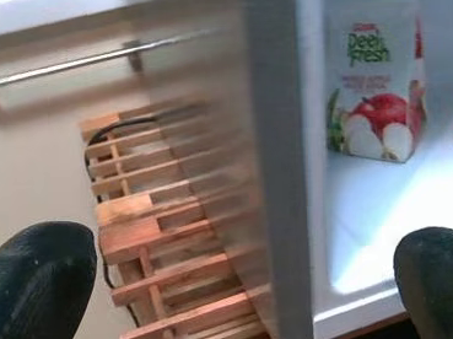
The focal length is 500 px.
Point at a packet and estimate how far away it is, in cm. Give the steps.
Pixel: (375, 107)
Opposite edges: (376, 0), (376, 159)
Apparent span = 159 - 0 = 159 px
Actual span: about 11.4 cm
Depth = focal length * actual span / apparent span = 500 * 11.4 / 159 = 35.8 cm
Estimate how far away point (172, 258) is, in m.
0.394
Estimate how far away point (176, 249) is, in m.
0.400
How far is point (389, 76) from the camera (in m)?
0.353
